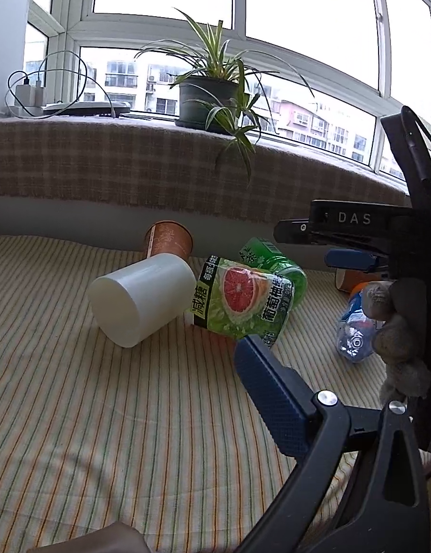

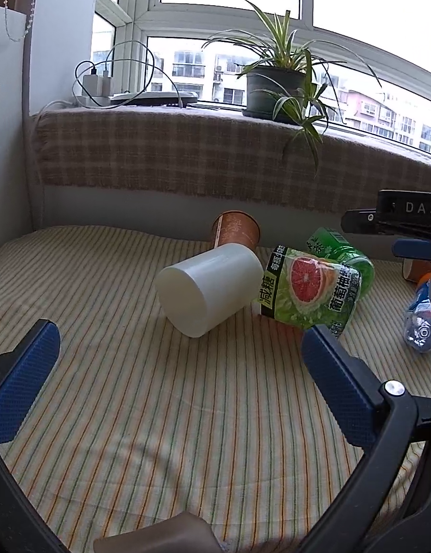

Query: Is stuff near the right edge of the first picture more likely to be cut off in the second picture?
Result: Yes.
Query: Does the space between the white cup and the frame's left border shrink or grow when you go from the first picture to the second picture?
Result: Grow.
